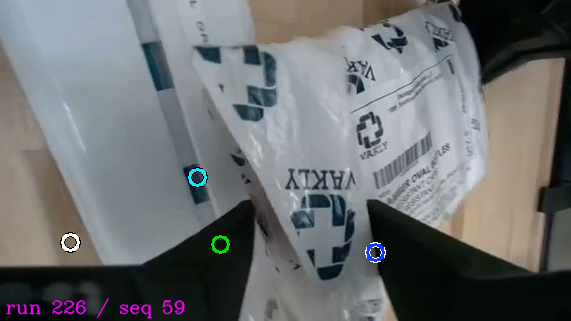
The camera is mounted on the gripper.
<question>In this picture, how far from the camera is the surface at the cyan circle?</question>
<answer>about 0.120 m</answer>
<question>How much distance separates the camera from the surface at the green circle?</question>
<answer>about 0.071 m</answer>
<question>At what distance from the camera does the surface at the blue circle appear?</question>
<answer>about 0.099 m</answer>
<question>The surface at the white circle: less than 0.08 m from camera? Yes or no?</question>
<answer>no</answer>
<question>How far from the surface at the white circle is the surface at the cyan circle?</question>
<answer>about 0.073 m</answer>
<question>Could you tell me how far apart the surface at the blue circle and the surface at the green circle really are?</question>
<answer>about 0.055 m</answer>
